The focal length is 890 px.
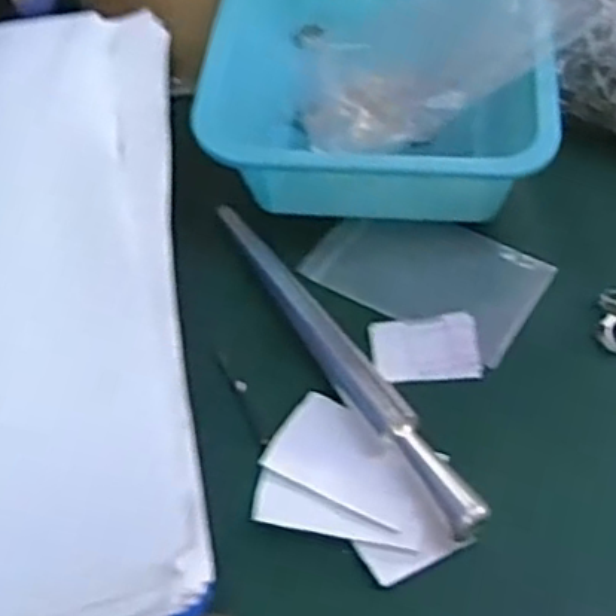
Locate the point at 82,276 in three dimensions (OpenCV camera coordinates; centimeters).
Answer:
(-8.7, -1.3, 36.7)

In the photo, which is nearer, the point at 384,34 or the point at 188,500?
the point at 188,500

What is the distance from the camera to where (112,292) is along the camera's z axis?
0.36 m

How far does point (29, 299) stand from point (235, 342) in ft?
0.45

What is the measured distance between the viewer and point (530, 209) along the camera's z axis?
514 mm

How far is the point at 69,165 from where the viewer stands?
1.321 ft

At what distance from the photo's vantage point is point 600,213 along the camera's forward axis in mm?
508

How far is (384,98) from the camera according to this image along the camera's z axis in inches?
22.81

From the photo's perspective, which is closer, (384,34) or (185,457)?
(185,457)

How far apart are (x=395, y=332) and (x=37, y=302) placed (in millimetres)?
184

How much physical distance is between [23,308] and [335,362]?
0.15 meters

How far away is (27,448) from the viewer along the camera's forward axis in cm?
33.5

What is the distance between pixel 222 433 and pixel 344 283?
4.38 inches

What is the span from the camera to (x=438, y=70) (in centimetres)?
56.6

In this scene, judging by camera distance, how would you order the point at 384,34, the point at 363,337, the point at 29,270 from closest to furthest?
1. the point at 29,270
2. the point at 363,337
3. the point at 384,34

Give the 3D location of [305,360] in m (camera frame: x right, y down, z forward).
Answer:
(0.000, 0.028, 0.474)

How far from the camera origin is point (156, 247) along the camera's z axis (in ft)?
1.20

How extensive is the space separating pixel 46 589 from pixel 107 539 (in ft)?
0.08

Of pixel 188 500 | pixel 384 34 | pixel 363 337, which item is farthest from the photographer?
pixel 384 34

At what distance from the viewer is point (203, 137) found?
470 mm

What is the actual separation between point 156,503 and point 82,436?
0.04 m

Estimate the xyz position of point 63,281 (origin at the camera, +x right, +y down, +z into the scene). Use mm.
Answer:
(-95, -10, 368)
